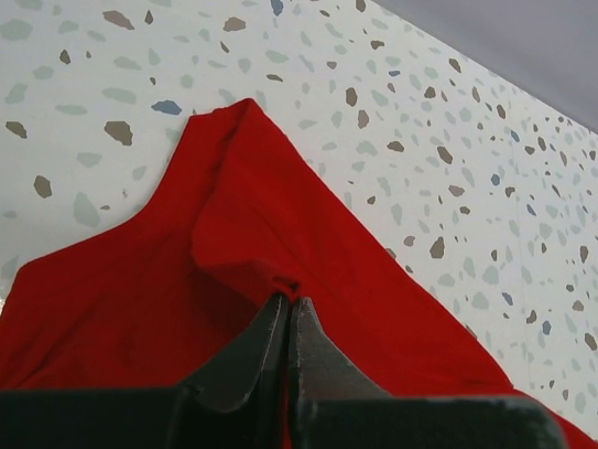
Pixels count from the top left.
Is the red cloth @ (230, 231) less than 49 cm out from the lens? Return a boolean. True
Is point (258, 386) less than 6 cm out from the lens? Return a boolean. False
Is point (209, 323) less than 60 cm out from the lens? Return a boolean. True
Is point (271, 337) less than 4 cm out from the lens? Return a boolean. False
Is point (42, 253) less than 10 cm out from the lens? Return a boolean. False
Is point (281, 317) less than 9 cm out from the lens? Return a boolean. False
